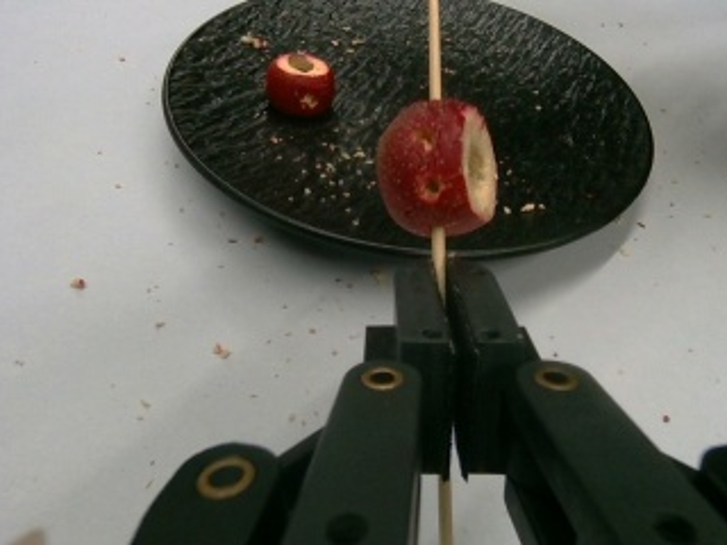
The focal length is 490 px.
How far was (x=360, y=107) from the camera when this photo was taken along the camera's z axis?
22.3 cm

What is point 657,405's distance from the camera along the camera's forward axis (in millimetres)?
146

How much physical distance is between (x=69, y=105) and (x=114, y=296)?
0.115 m

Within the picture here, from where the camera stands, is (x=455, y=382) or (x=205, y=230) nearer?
(x=455, y=382)

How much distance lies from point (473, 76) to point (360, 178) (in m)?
0.105

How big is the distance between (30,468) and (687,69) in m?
0.373

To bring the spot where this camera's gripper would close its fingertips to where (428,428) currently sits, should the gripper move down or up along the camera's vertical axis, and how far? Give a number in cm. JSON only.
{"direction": "down", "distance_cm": 1.8}

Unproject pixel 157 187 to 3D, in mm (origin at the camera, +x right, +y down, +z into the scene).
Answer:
(-79, -33, 193)

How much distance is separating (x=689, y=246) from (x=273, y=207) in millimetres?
165

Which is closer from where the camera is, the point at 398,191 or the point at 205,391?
the point at 398,191

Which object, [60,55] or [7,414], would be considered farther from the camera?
[60,55]

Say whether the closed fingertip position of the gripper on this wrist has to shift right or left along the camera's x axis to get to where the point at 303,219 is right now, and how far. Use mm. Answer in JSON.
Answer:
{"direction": "left", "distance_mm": 35}

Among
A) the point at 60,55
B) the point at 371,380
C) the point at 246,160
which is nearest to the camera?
the point at 371,380

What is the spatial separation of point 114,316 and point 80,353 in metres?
0.014

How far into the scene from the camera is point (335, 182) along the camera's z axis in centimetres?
18.3

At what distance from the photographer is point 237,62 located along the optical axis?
22.6 centimetres

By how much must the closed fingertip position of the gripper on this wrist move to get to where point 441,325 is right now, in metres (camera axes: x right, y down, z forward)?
(-0.003, 0.002, -0.031)

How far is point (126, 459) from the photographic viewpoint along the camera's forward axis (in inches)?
5.04

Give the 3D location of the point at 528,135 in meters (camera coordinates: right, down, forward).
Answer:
(0.074, -0.062, 0.217)

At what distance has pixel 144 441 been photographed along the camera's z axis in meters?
0.131

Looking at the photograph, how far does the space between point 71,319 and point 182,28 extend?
0.194m

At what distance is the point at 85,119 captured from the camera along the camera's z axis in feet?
0.713

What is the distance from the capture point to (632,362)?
155 mm

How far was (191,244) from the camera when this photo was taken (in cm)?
17.6

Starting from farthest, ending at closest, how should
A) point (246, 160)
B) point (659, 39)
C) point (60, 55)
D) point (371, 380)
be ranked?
point (659, 39), point (60, 55), point (246, 160), point (371, 380)

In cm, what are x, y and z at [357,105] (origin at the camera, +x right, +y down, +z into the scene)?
(-0.2, -7.6, 22.3)

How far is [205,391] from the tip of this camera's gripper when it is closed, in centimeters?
7.3
